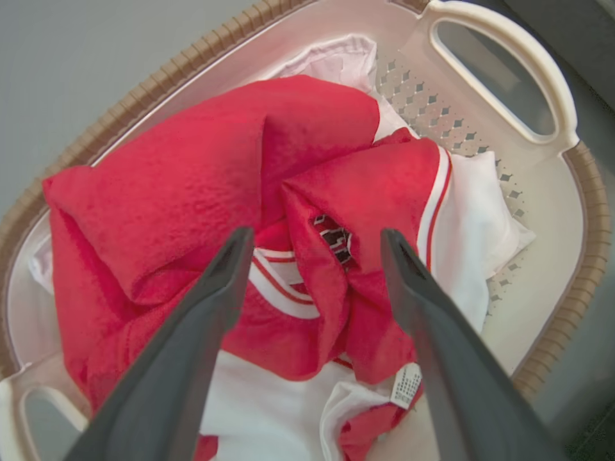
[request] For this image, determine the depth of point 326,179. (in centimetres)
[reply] about 17.4 cm
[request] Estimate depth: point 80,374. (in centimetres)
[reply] about 15.2 cm
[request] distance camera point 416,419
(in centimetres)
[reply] about 18.0 cm
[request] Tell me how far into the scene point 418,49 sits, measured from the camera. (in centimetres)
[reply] about 19.4 cm
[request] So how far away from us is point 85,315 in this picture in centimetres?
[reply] about 15.0 cm
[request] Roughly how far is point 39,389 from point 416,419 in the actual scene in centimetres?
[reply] about 19.3 cm
